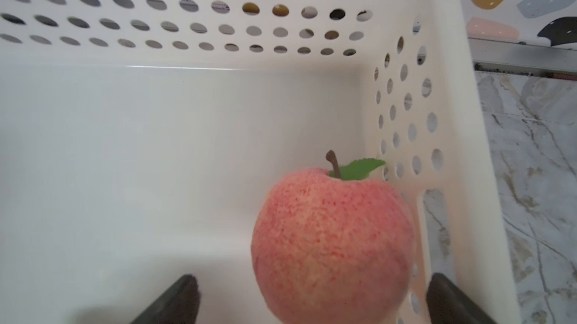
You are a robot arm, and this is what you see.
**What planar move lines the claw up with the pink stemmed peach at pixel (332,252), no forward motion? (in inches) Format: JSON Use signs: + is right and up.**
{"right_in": 0.2, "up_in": 0.7}

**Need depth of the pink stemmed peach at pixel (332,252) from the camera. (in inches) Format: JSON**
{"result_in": 3.5}

